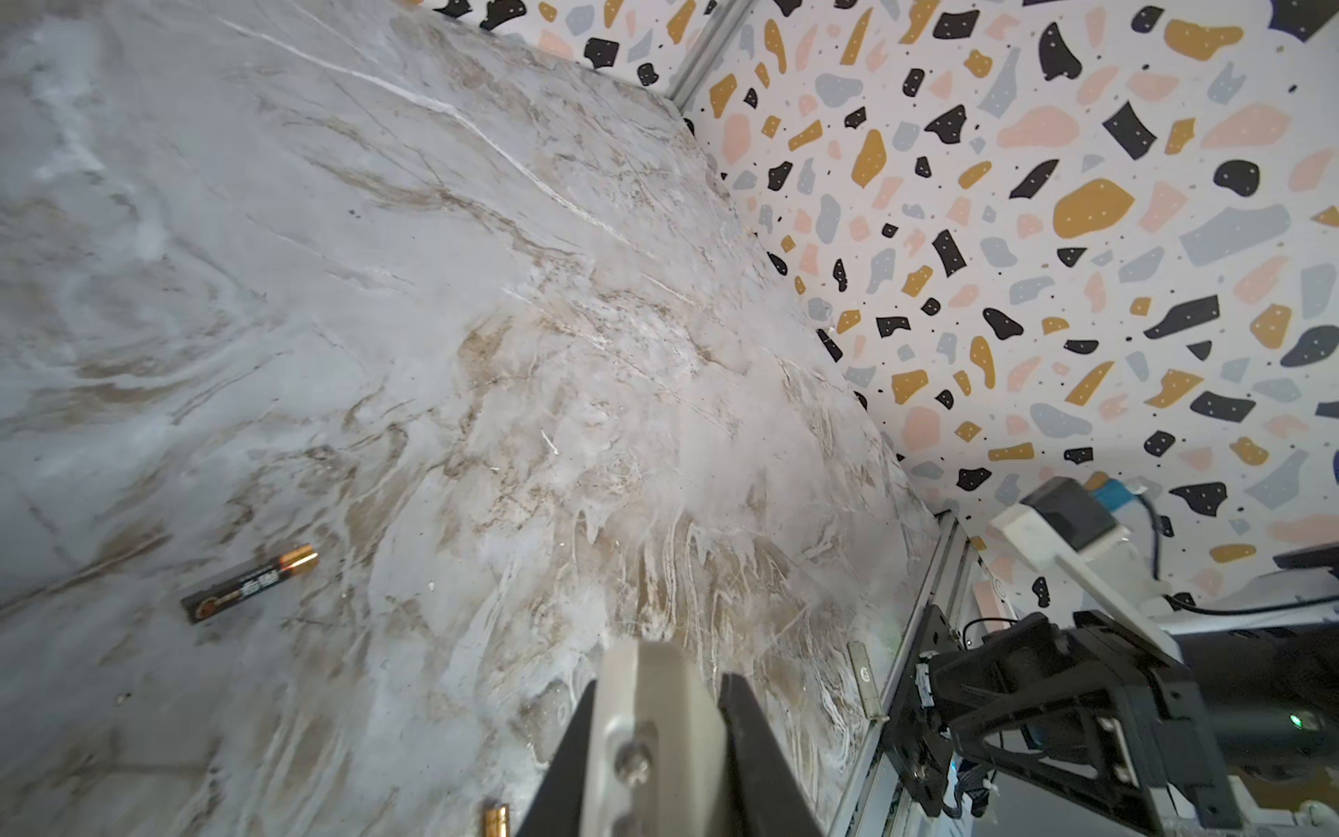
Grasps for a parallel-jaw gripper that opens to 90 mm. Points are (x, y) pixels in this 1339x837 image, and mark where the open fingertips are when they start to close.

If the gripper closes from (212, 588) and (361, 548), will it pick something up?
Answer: No

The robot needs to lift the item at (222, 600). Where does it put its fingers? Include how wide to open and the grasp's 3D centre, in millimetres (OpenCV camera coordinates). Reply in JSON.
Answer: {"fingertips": [[236, 549], [275, 619]], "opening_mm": 32, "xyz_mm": [-167, 55, 194]}

